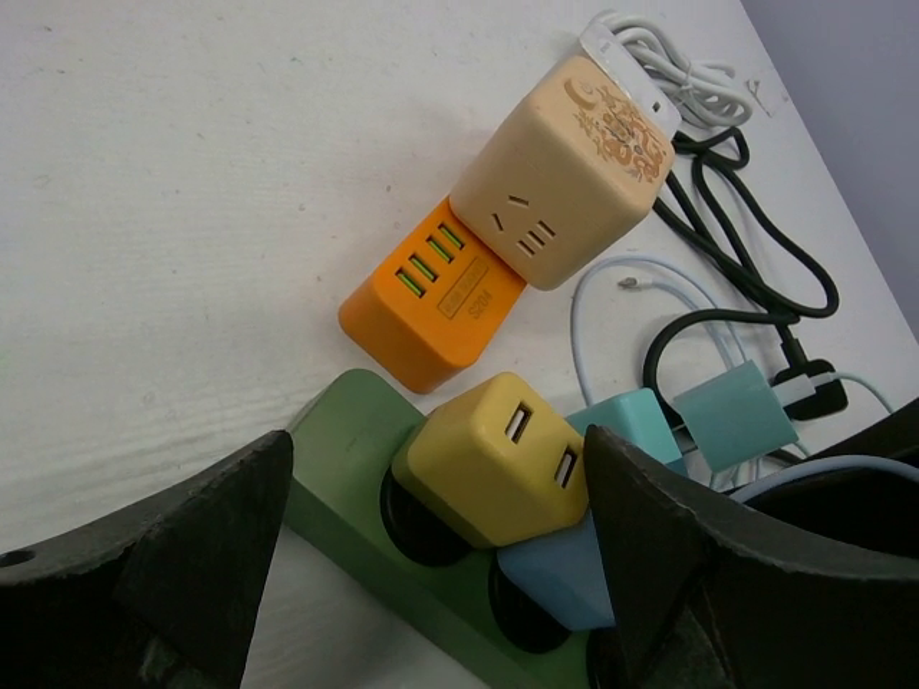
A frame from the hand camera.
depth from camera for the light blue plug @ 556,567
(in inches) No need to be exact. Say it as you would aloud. Six inches.
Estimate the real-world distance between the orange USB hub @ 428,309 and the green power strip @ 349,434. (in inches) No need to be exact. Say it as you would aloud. Two inches.
